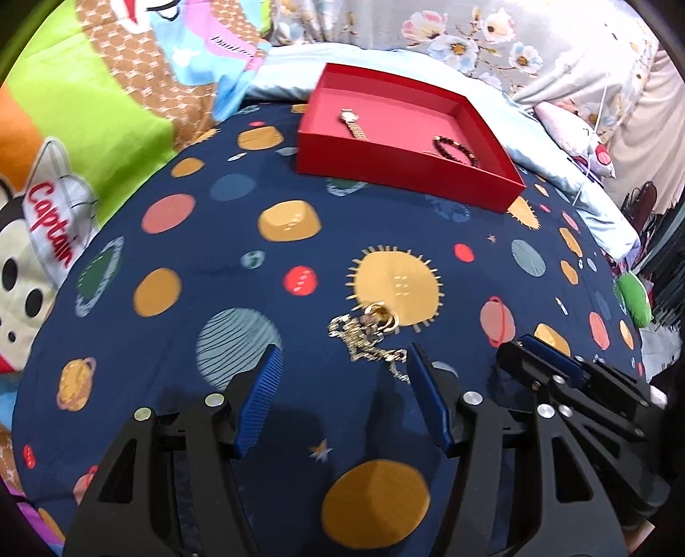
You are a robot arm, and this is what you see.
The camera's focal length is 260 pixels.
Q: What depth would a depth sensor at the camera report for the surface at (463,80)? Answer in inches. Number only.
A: 30.7
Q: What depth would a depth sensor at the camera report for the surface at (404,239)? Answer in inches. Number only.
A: 8.0
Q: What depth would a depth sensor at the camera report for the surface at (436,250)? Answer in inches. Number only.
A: 7.9
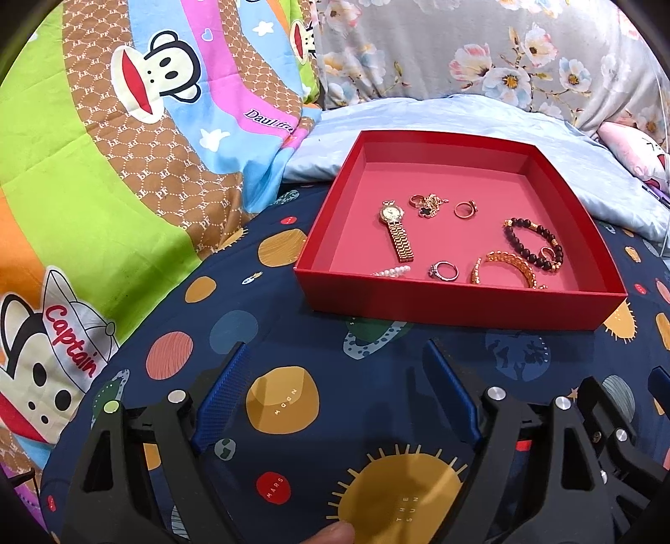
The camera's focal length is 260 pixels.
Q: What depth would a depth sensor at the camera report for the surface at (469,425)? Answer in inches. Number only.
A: 2.4
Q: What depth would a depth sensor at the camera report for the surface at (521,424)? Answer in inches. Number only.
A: 2.0
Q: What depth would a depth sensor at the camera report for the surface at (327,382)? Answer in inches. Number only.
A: 5.6
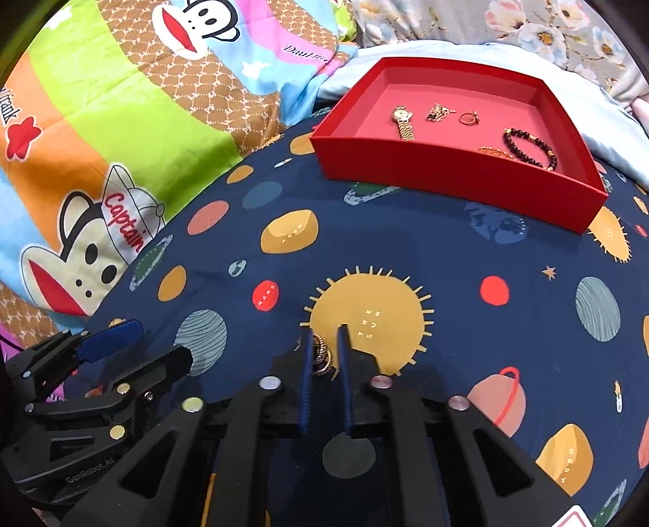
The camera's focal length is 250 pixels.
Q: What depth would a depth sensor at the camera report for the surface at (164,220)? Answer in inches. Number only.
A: 10.4
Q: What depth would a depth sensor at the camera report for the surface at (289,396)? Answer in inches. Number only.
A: 3.0
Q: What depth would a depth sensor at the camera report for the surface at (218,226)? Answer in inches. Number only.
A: 8.5
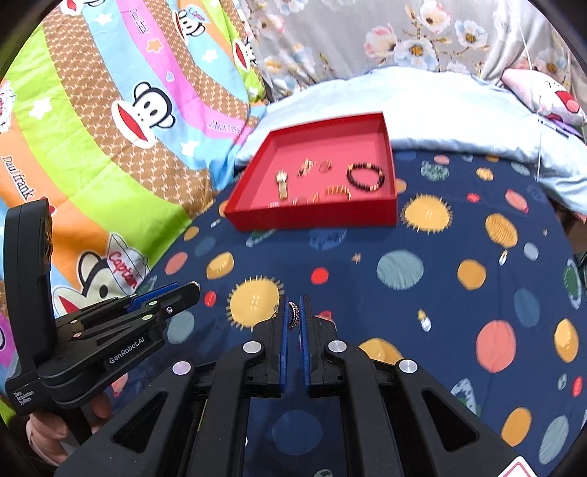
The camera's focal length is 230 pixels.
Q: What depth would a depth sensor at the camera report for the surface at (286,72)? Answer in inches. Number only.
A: 37.8
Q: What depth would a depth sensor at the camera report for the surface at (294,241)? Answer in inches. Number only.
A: 11.7
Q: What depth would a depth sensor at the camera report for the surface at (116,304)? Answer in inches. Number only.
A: 5.6
